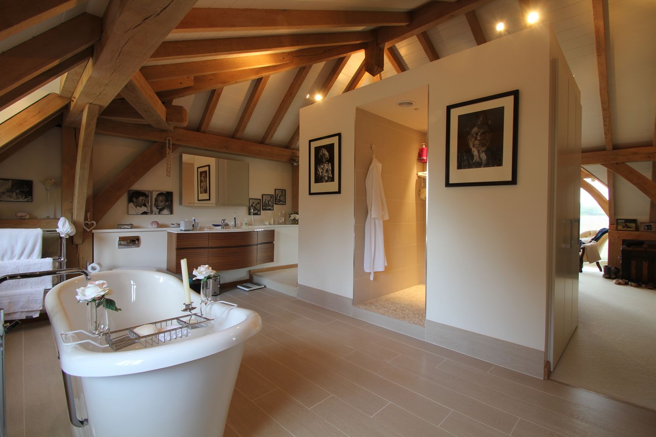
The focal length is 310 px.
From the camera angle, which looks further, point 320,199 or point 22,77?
point 320,199

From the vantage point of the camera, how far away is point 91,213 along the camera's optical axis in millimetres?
4023

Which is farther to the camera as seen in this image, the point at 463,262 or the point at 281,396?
the point at 463,262

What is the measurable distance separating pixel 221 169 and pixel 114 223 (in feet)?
5.96

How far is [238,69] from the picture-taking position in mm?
3865

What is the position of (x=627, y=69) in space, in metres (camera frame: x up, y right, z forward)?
(2.06, 4.12, 4.22)

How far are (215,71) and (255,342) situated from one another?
308cm

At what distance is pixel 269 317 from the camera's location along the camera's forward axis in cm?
356

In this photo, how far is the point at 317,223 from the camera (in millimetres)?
3953

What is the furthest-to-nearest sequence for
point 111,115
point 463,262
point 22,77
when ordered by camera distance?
point 111,115 > point 463,262 > point 22,77

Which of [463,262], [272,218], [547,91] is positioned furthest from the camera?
[272,218]

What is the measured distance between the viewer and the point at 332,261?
148 inches

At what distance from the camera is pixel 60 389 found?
216 cm

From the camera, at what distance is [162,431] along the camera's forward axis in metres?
1.35

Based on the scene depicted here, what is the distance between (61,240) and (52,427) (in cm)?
267

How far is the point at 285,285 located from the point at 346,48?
143 inches

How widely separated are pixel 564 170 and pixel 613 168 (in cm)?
458

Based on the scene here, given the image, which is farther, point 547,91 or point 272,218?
point 272,218

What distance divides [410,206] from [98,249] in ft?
14.0

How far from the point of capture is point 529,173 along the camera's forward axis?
2307 millimetres

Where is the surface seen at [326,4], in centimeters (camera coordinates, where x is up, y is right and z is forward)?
(223, -1, 319)

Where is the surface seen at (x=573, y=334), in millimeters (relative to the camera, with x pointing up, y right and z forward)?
(-1173, 2483, 3100)

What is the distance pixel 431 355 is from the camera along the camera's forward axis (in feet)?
8.67
